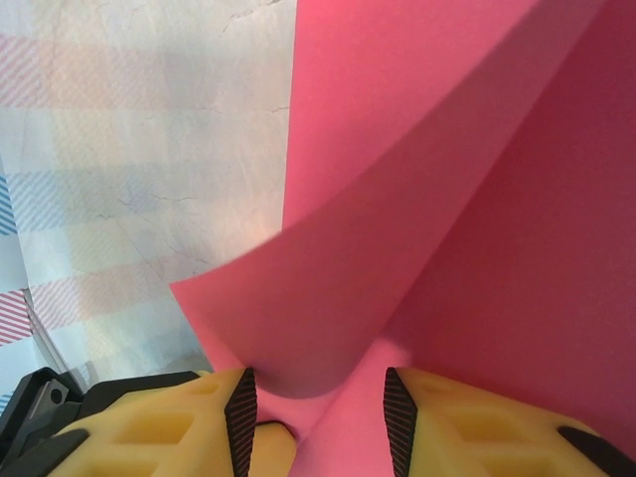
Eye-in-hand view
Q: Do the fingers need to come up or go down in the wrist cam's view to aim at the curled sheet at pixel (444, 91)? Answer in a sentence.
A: Nudge it up.
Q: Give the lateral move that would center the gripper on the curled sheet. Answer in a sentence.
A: My estimate is 0.023 meters to the right.
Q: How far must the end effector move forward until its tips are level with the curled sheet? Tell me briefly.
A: About 0.009 meters.
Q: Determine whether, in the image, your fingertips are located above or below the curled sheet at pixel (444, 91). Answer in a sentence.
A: In the image, the fingertips are below the curled sheet at pixel (444, 91).
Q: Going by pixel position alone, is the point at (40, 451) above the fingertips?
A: No.
